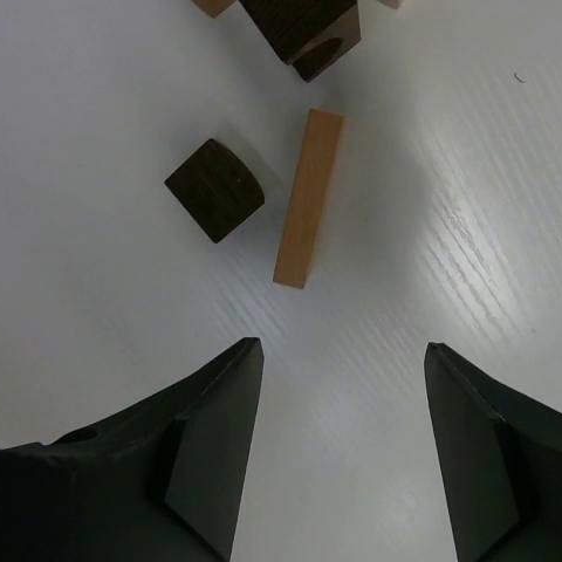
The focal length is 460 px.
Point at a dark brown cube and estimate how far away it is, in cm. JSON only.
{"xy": [213, 184], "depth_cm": 19.6}
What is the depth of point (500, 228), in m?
0.214
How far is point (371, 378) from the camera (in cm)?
24.1
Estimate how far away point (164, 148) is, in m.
0.210
